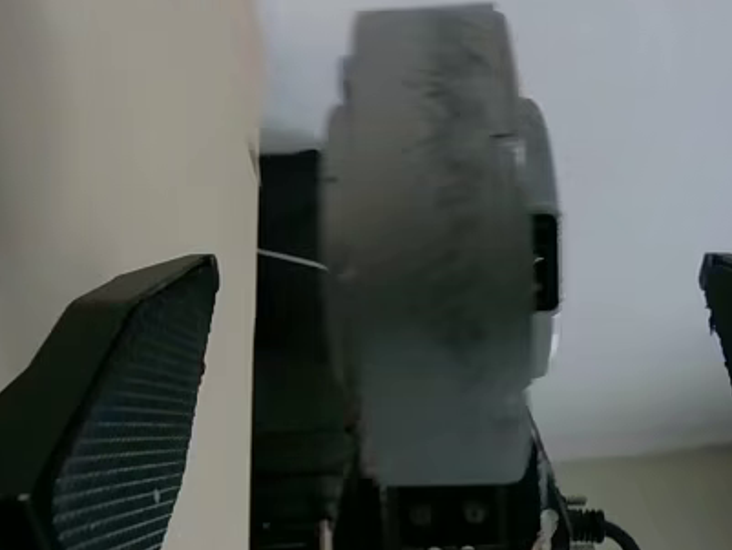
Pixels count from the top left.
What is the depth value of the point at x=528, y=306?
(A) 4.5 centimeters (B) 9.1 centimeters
(B) 9.1 centimeters
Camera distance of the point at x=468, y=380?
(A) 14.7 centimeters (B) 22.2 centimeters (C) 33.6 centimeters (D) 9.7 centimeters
(D) 9.7 centimeters
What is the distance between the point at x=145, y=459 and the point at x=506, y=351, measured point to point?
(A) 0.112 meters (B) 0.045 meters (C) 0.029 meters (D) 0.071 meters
(B) 0.045 meters
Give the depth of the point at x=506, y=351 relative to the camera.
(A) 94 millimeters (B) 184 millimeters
(A) 94 millimeters
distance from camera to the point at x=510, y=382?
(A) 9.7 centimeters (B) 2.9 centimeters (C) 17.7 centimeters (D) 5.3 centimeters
(A) 9.7 centimeters
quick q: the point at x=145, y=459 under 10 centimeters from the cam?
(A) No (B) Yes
(B) Yes
